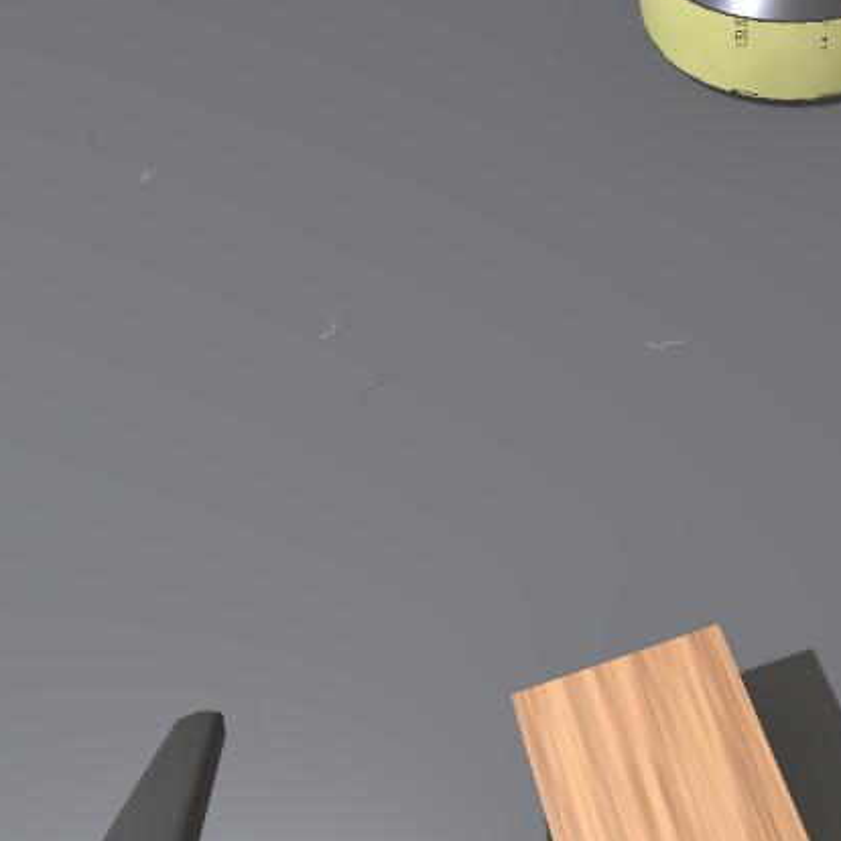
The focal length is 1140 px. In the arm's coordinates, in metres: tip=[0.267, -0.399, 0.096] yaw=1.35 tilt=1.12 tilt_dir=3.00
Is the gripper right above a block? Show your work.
Block: pixel (657, 756)
Spot straight below the gripper: (591, 792)
Gap right in the image ≈ 0.010 m
Gap up in the image ≈ 0.004 m
Image right, in the arm's axes = (cos(yaw), sin(yaw)) = (cos(1.35), sin(1.35)) = (0.219, 0.976)
Image up, in the arm's axes = (-sin(yaw), cos(yaw)) = (-0.976, 0.219)
Move = gap right × image right + gap up × image up = 0.010 × (0.219, 0.976) + 0.004 × (-0.976, 0.219) = (-0.002, 0.011) m
Goal = tip + move = (0.267, -0.399) + (-0.002, 0.011) = (0.265, -0.388) m
Length of the move = √((-0.002)² + 0.011²) = 0.011 m
Lined up (within 0.02 m)? 0.011 < 0.02, so yes
